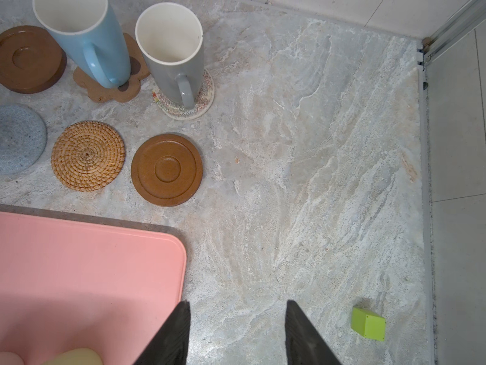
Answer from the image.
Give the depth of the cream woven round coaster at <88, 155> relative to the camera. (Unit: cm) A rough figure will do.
The cream woven round coaster at <88, 155> sits about 32cm away.

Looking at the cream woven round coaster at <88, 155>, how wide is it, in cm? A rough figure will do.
My estimate is 11cm.

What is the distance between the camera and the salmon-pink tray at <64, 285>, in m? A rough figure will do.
Somewhere near 0.29m.

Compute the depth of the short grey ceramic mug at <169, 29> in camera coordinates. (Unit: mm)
The short grey ceramic mug at <169, 29> sits about 272mm away.

